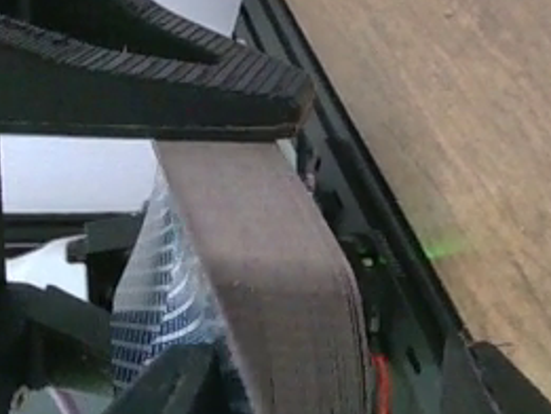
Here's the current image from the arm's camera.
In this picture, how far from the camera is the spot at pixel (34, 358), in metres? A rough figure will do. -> 0.18 metres.
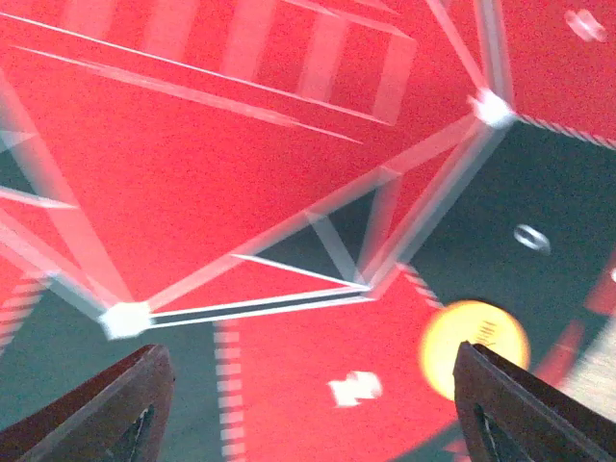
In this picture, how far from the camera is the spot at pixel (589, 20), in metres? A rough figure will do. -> 0.18 metres.
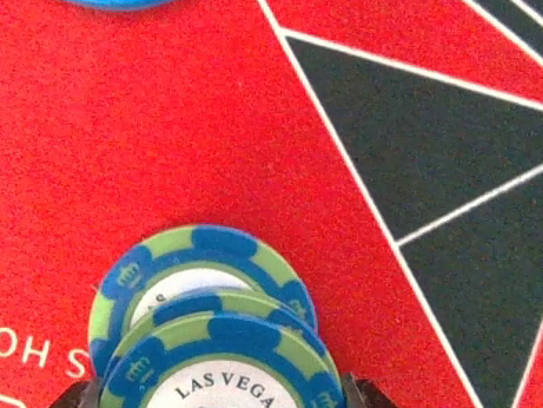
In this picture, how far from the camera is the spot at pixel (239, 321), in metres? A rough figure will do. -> 0.07 metres.
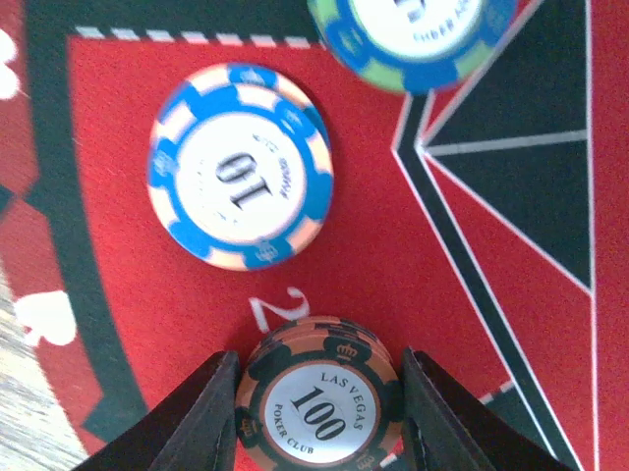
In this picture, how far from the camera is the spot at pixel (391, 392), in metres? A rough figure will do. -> 0.09 metres.
